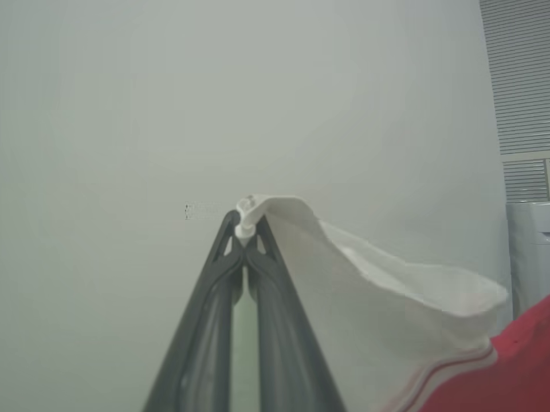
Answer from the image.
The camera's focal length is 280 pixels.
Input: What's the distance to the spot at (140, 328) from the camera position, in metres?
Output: Close to 0.569 metres.
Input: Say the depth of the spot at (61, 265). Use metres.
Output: The spot at (61, 265) sits about 0.529 metres away.
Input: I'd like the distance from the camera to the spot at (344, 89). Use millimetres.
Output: Approximately 784 millimetres.
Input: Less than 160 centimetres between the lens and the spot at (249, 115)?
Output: yes
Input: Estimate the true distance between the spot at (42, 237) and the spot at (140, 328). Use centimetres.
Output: Just about 27.1 centimetres.
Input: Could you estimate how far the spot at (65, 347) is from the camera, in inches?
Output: 20.3 inches.
